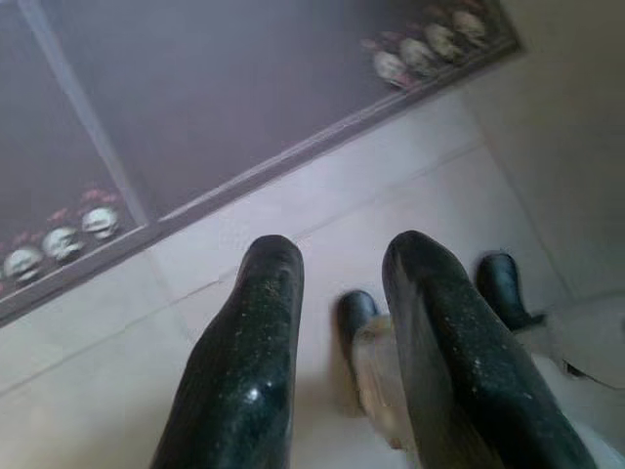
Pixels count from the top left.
How far does the spot at (31, 21) lie from the point of view of this shot?
[A] 63.7 cm
[B] 89.5 cm
[C] 45.3 cm
[D] 125.8 cm
=> A
Give an estimate of the distance between the spot at (172, 222) and the spot at (185, 262).
[A] 6.6 cm
[B] 3.5 cm
[C] 1.8 cm
=> A
Is the spot at (129, 240) at less than 120 cm from the camera?
[A] No
[B] Yes
=> B
